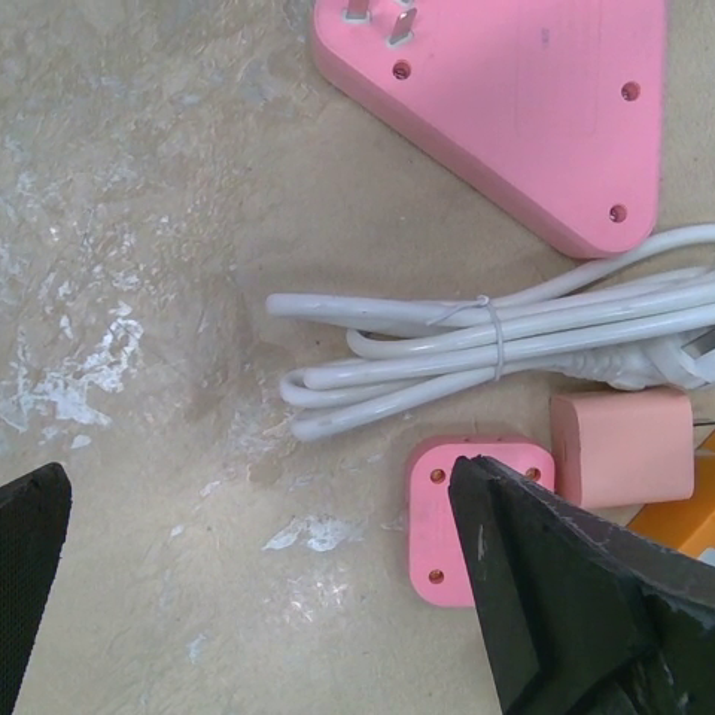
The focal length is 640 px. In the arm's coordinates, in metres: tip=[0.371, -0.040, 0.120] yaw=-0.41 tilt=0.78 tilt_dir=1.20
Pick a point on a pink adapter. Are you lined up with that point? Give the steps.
Pink adapter: at (516, 82)
Where the gripper would land if lowered straight down: (288, 415)
Gap right in the picture ≈ 0.075 m
Gap up in the picture ≈ 0.112 m
Picture right, in the arm's axes = (cos(yaw), sin(yaw)) = (cos(-0.41), sin(-0.41)) = (0.917, -0.399)
Picture up, in the arm's axes = (-sin(yaw), cos(yaw)) = (0.399, 0.917)
Move = gap right * picture right + gap up * picture up = 0.075 * (0.917, -0.399) + 0.112 * (0.399, 0.917) = (0.113, 0.073) m
Target = tip + move = (0.371, -0.040) + (0.113, 0.073) = (0.484, 0.033) m
Distance to move = sqrt(0.113^2 + 0.073^2) = 0.135 m
Lined up (within 0.02 m)? 0.135 >= 0.02, so no
